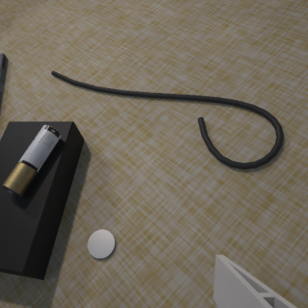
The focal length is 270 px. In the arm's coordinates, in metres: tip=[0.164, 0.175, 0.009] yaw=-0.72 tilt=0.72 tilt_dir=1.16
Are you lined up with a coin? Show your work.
Coin: at (101, 244)
Spot straight below the gripper: (129, 294)
Gap right in the picture ≈ -0.018 m
Gap up in the picture ≈ 0.030 m
Picture right, in the arm's axes = (cos(yaw), sin(yaw)) = (cos(-0.72), sin(-0.72)) = (0.752, -0.659)
Picture up, in the arm's axes = (-sin(yaw), cos(yaw)) = (0.659, 0.752)
Move = gap right × picture right + gap up × picture up = -0.018 × (0.752, -0.659) + 0.030 × (0.659, 0.752) = (0.006, 0.034) m
Goal = tip + move = (0.164, 0.175) + (0.006, 0.034) = (0.170, 0.209) m
Distance to move = √(0.006² + 0.034²) = 0.035 m
Lined up (within 0.02 m)? 0.035 ≥ 0.02, so no
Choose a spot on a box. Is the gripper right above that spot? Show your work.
Box: at (14, 218)
Spot straight below the gripper: (129, 294)
Gap right in the picture ≈ -0.068 m
Gap up in the picture ≈ 0.043 m
Picture right, in the arm's axes = (cos(yaw), sin(yaw)) = (cos(-0.72), sin(-0.72)) = (0.752, -0.659)
Picture up, in the arm's axes = (-sin(yaw), cos(yaw)) = (0.659, 0.752)
Move = gap right × picture right + gap up × picture up = -0.068 × (0.752, -0.659) + 0.043 × (0.659, 0.752) = (-0.023, 0.077) m
Goal = tip + move = (0.164, 0.175) + (-0.023, 0.077) = (0.141, 0.252) m
Distance to move = √((-0.023)² + 0.077²) = 0.080 m
Lined up (within 0.02 m)? 0.080 ≥ 0.02, so no
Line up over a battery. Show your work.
Battery: at (31, 161)
Spot straight below the gripper: (129, 294)
Gap right in the picture ≈ -0.056 m
Gap up in the picture ≈ 0.076 m
Picture right, in the arm's axes = (cos(yaw), sin(yaw)) = (cos(-0.72), sin(-0.72)) = (0.752, -0.659)
Picture up, in the arm's axes = (-sin(yaw), cos(yaw)) = (0.659, 0.752)
Move = gap right × picture right + gap up × picture up = -0.056 × (0.752, -0.659) + 0.076 × (0.659, 0.752) = (0.008, 0.094) m
Goal = tip + move = (0.164, 0.175) + (0.008, 0.094) = (0.172, 0.269) m
Distance to move = √(0.008² + 0.094²) = 0.094 m
Already lined up (within 0.02 m)? 0.094 ≥ 0.02, so no
